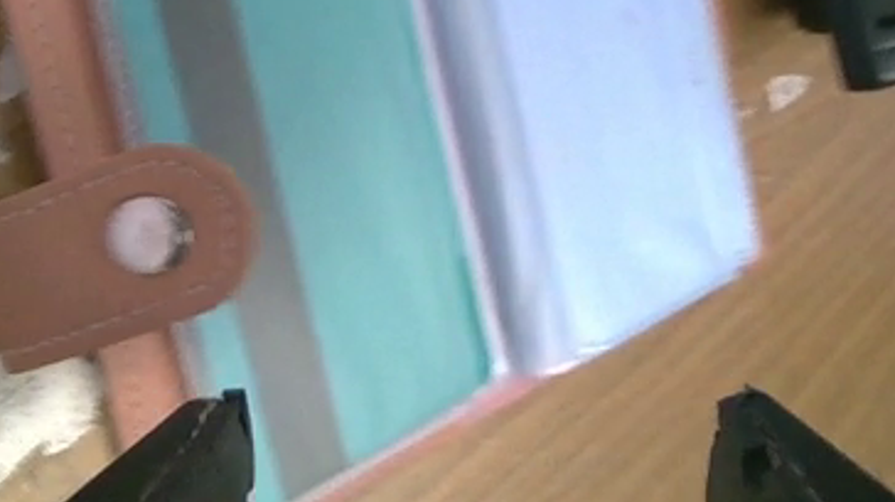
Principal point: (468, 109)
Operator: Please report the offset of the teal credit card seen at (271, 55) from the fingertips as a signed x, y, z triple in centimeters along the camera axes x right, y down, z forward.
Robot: -3.3, -4.3, 6.1
